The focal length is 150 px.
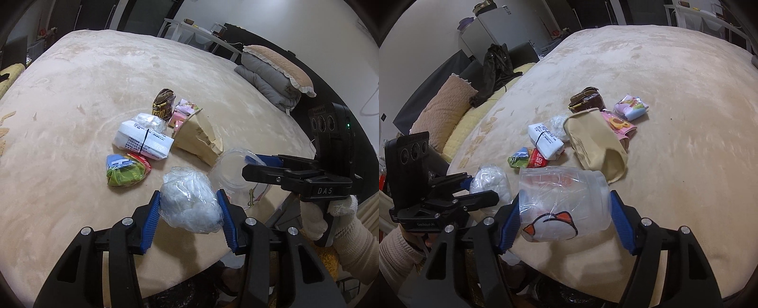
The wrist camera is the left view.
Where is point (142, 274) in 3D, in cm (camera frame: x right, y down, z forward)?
(-5.0, 12.0, 11.0)

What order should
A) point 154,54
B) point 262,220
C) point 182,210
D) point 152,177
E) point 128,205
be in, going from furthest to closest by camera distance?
point 154,54 > point 262,220 > point 152,177 > point 128,205 > point 182,210

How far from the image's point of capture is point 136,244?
0.202 ft

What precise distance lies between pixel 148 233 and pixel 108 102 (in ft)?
0.858

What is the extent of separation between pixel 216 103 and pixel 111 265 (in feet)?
1.561

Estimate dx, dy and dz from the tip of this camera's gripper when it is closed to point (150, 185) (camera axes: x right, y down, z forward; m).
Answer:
(-0.052, 0.000, 0.054)

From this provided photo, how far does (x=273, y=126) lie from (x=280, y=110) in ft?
1.928

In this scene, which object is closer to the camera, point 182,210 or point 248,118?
point 182,210

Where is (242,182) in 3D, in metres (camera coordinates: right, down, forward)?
(0.061, 0.028, 0.165)

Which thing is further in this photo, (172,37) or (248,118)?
(172,37)

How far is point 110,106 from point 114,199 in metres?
0.179

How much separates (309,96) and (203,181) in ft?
4.645

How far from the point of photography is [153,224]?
8.6 centimetres

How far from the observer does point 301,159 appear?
17.0 cm

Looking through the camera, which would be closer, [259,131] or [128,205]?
[128,205]

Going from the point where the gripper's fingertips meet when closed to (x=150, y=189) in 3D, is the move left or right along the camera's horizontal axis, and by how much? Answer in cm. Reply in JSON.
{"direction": "left", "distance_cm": 5.1}

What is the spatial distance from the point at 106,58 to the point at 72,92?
0.791 feet

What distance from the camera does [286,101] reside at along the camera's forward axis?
984mm

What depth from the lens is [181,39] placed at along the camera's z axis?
1.663 m

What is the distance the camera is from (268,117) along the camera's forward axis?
66.9 centimetres

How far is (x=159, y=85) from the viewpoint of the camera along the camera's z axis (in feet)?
1.169

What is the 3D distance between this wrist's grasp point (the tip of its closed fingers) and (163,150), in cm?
8.5

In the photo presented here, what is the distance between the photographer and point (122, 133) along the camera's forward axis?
170 millimetres

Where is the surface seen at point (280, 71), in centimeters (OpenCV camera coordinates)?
(72.4, -70.6, 86.6)

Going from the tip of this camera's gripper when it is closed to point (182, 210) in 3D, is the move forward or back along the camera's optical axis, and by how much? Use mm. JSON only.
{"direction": "back", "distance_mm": 38}

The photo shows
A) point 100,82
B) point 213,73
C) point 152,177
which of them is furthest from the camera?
point 213,73

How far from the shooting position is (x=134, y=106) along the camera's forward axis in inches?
10.41
